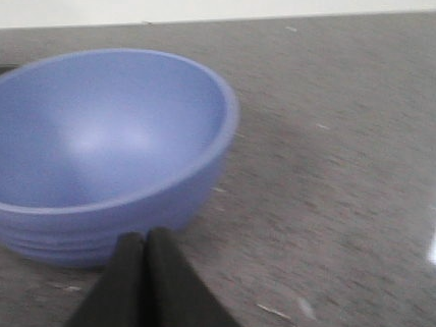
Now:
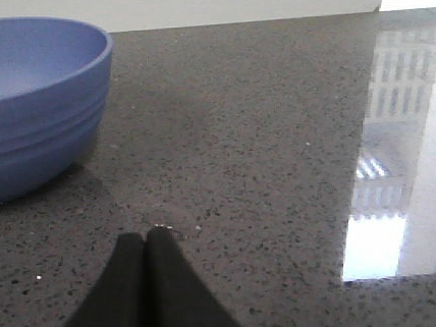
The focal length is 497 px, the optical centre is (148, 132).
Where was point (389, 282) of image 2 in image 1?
out of view
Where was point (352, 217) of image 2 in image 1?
out of view
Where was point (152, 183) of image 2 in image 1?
[262, 249]
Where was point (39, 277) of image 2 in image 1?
out of view
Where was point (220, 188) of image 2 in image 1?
[336, 266]
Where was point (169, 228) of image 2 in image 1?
[282, 316]
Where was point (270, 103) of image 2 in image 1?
[393, 143]
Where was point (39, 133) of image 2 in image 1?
[157, 223]
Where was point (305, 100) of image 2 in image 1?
[434, 142]
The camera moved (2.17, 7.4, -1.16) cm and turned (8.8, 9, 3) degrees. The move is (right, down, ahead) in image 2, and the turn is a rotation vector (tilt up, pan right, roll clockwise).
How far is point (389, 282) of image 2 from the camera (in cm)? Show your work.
Match in image 1: out of view, so can't triangulate
Estimated depth ≈ 20.1 cm
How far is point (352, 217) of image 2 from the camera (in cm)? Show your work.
Match in image 1: out of view, so can't triangulate
Estimated depth ≈ 23.9 cm
